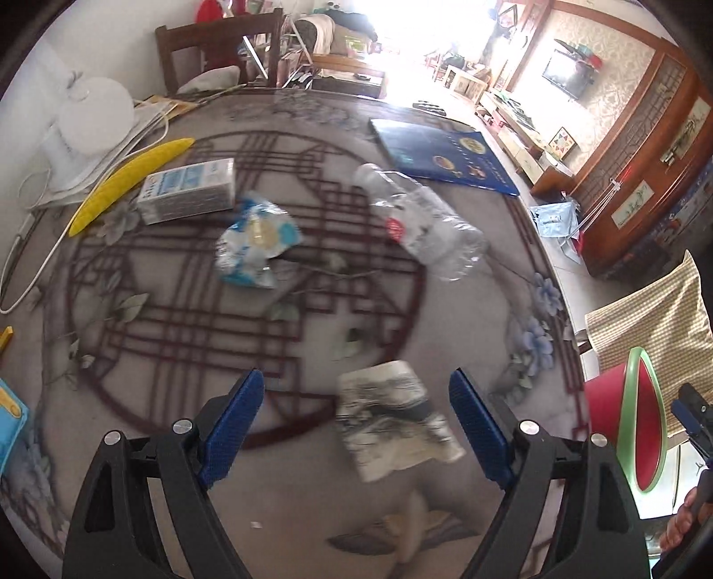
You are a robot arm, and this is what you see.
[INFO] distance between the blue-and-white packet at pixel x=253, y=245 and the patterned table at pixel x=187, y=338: 9.7 cm
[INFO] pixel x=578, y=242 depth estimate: 160.8 cm
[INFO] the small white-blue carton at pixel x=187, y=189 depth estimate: 22.4 cm
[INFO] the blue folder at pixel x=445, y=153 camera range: 40.9 cm
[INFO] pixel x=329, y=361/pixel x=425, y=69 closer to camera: pixel x=329, y=361
